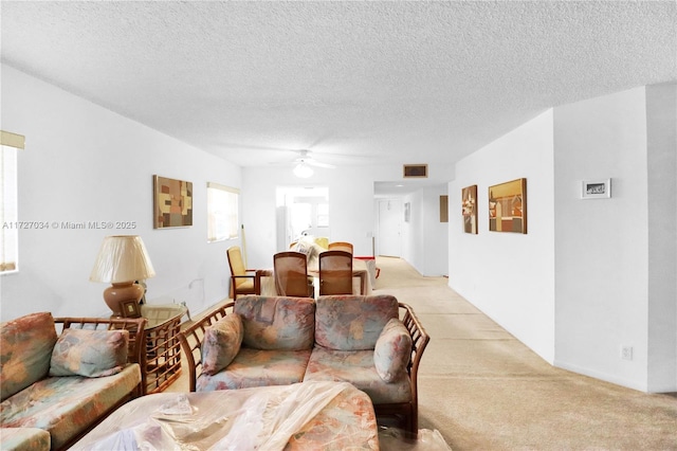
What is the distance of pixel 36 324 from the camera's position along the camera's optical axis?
1970mm

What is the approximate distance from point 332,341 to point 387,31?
2048 mm

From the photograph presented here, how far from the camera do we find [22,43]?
1.96 m

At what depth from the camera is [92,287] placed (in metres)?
2.90

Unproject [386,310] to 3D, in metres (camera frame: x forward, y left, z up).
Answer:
(2.48, -0.36, -0.63)

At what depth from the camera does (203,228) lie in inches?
201

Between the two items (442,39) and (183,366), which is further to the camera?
(183,366)

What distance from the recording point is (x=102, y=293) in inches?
119

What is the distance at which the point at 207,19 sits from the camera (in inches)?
69.2

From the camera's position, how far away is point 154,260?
383 centimetres

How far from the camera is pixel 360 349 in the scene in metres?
2.42

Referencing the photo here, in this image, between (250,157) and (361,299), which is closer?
(361,299)

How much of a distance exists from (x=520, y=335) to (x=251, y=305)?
303cm

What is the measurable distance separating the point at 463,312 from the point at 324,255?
2.44 metres

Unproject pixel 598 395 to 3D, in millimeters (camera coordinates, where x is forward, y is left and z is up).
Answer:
(2613, -2037, -1332)

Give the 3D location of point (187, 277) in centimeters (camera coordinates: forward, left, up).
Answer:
(457, 207, -72)

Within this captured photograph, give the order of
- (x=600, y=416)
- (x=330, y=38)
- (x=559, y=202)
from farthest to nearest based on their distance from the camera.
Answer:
(x=559, y=202) → (x=600, y=416) → (x=330, y=38)

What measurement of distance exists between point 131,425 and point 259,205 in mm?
5323

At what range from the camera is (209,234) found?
17.6 feet

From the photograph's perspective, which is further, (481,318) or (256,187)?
(256,187)

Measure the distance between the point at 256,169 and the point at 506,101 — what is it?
4766 millimetres

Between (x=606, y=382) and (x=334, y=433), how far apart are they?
2676mm

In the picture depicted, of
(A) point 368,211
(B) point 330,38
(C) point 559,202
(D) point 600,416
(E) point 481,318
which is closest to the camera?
(B) point 330,38
